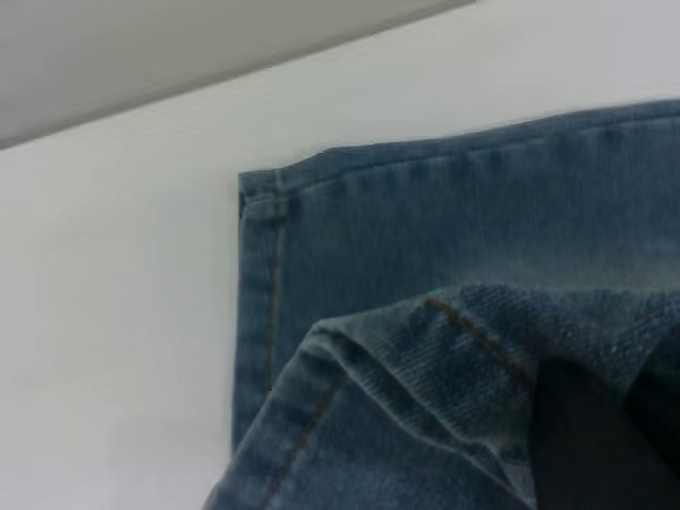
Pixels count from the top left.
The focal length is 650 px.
Find the depth of the spot at pixel (103, 432).
(a) 154 mm
(b) 47 mm
(c) 85 mm
(d) 280 mm
Answer:
(d) 280 mm
Camera-to-spot at pixel (43, 125) range?
(a) 222 mm
(b) 348 mm
Answer:
(b) 348 mm
For this image, determine the depth of the spot at pixel (329, 259).
(a) 290 mm
(b) 193 mm
Answer:
(a) 290 mm
Please tell me the depth of the spot at pixel (482, 177) as seen from the camera.
(a) 169 mm
(b) 291 mm
Answer:
(b) 291 mm
Report the depth value at the spot at pixel (251, 188).
(a) 504 mm
(b) 303 mm
Answer:
(b) 303 mm
